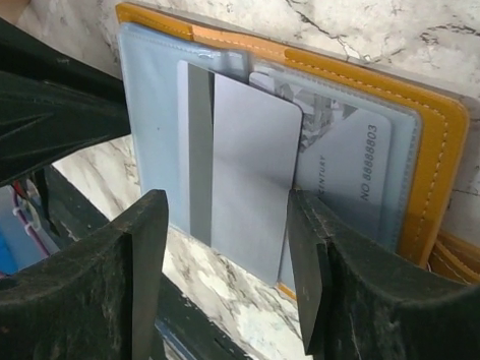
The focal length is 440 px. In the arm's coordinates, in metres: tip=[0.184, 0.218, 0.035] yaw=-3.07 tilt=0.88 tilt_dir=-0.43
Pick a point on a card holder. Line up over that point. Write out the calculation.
Card holder: at (457, 259)
Spot straight below the gripper: (262, 179)
Gap right in the picture ≈ 0.067 m
Gap up in the picture ≈ 0.001 m
Picture right, in the arm's axes = (cos(yaw), sin(yaw)) = (cos(-3.07), sin(-3.07)) = (-0.997, -0.072)
Picture up, in the arm's axes = (-sin(yaw), cos(yaw)) = (0.072, -0.997)
Move = gap right × picture right + gap up × picture up = 0.067 × (-0.997, -0.072) + 0.001 × (0.072, -0.997) = (-0.067, -0.006) m
Target = tip + move = (0.184, 0.218) + (-0.067, -0.006) = (0.117, 0.212) m
Length of the move = √((-0.067)² + (-0.006)²) = 0.067 m
Lined up already (within 0.02 m)? 0.067 ≥ 0.02, so no
